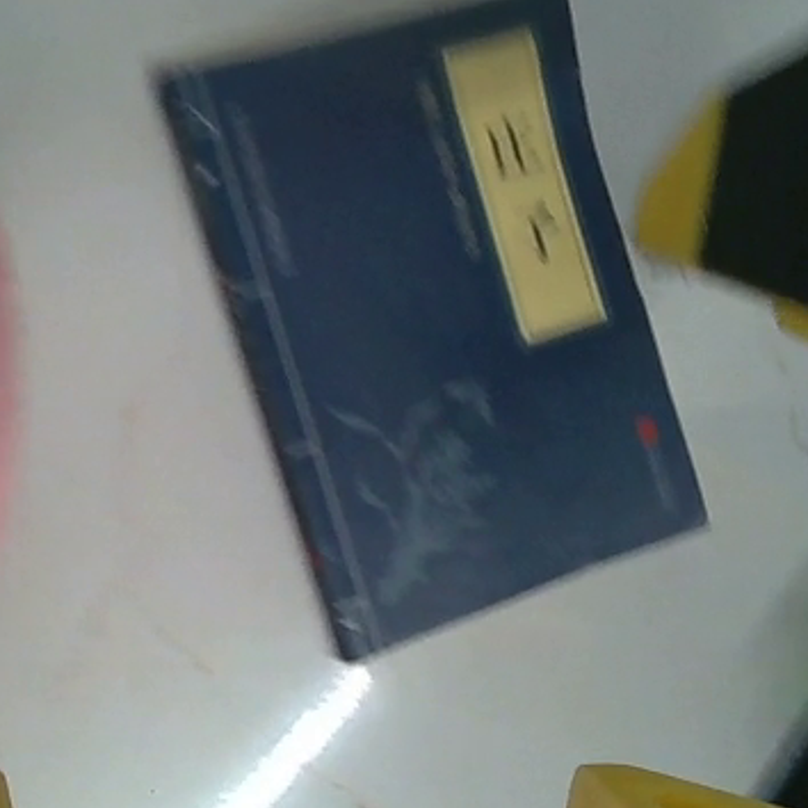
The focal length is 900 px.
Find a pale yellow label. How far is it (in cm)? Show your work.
Location: (494, 74)
Endpoints: (486, 40), (563, 334)
Span in pixels = sqrt((563 - 486)**2 + (334 - 40)**2) = 304 px
Actual span ~ 9.5 cm
Distance from the camera = focal length * actual span / span in pixels = 900 * 9.5 / 304 = 28.1 cm
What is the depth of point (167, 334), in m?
0.263
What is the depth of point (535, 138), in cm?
28.5
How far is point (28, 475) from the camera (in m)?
0.245
